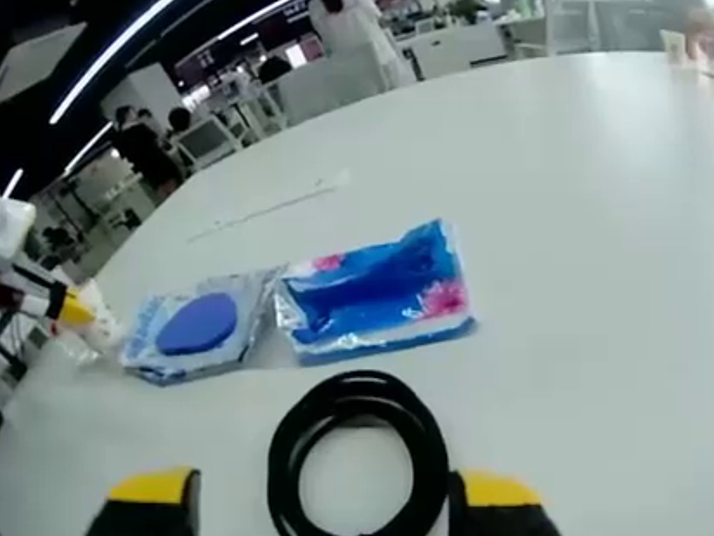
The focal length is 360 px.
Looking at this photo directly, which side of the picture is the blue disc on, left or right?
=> Left.
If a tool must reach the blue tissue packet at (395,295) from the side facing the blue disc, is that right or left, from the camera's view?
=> Left.
